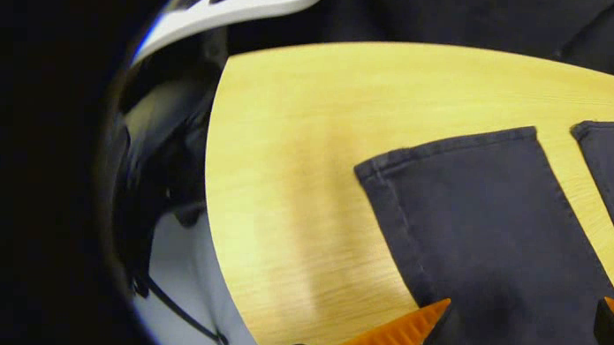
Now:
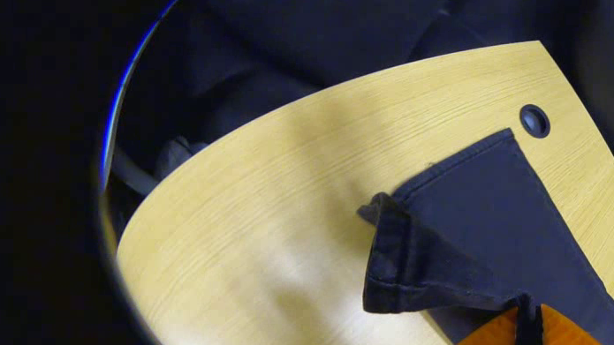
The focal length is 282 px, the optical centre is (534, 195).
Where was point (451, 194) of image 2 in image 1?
[607, 142]
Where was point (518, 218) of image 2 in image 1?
out of view
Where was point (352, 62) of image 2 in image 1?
hidden
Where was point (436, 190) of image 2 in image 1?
[599, 135]
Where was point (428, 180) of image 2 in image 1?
[595, 127]
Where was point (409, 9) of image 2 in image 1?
[536, 43]
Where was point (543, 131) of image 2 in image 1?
out of view
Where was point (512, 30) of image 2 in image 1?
out of view
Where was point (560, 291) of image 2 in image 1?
out of view
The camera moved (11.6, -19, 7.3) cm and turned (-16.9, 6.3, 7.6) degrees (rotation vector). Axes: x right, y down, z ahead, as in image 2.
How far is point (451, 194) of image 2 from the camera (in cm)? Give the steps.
Match in image 1: (607, 142)
Lens distortion: too large to triangulate
Depth by eye ~ 25.2 cm
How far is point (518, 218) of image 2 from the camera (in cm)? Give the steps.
Match in image 1: out of view, so can't triangulate
Depth by eye ~ 29.7 cm
